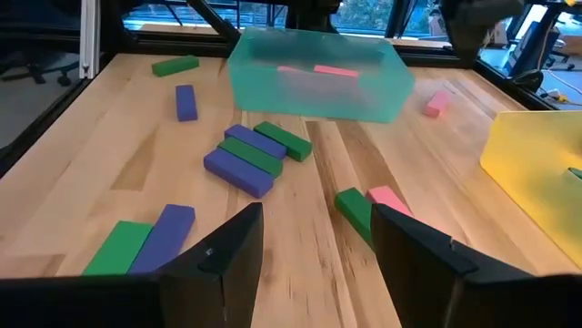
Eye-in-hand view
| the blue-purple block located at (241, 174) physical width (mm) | 28 |
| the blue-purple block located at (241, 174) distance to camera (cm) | 30.0 |
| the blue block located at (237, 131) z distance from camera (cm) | 35.3 |
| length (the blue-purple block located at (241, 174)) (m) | 0.077 |
